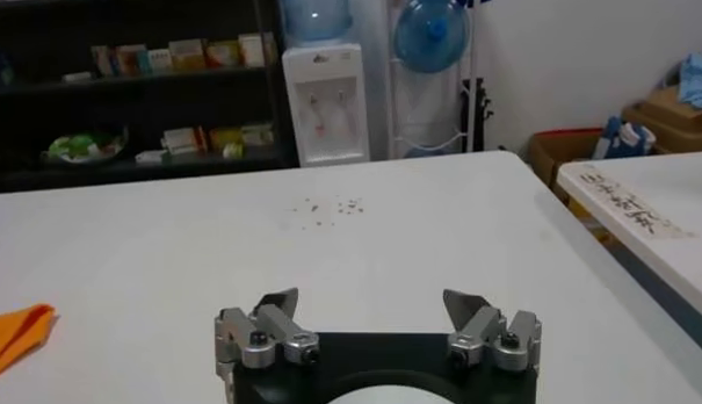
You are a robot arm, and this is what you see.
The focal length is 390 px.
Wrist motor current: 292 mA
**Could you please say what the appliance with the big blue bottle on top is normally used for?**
Dispensing drinking water

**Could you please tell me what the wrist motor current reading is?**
The wrist motor current is 292 mA.

**Estimate depth: the spot seen at (7, 334). Answer in centimetres. Roughly is fine. Don't use digits.**
Thirty-nine centimetres

**Depth-wise, which is further back, pixel (223, 258) or pixel (424, 13)?**
Pixel (424, 13)

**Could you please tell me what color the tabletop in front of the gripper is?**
The tabletop is white.

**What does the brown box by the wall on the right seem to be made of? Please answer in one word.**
Cardboard

